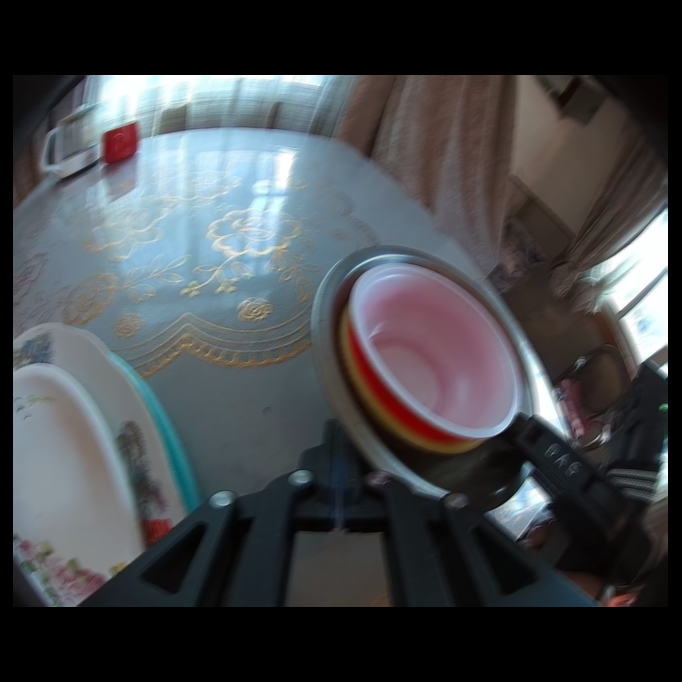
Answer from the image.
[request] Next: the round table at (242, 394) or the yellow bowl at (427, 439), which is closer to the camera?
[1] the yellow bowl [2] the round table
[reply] 1
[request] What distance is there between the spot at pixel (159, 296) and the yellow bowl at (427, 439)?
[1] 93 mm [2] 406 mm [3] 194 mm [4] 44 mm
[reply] 3
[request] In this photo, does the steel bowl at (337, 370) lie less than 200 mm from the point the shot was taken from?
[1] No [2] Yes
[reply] 2
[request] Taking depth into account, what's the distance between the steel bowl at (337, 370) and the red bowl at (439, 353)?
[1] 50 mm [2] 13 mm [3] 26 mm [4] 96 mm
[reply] 4
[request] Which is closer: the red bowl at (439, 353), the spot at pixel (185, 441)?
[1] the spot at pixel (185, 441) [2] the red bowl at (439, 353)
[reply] 1
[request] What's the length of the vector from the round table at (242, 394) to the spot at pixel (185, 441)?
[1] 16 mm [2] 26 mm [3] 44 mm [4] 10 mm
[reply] 3
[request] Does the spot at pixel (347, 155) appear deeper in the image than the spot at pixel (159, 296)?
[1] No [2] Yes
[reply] 2
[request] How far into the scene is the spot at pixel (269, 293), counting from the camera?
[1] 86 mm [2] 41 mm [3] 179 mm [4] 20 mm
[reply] 3
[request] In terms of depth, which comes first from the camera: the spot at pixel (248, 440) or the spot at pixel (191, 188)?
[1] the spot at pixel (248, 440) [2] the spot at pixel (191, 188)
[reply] 1
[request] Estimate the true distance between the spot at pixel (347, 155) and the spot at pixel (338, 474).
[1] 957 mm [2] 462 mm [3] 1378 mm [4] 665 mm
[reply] 4
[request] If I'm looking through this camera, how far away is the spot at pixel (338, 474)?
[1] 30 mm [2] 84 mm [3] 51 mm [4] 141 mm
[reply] 2
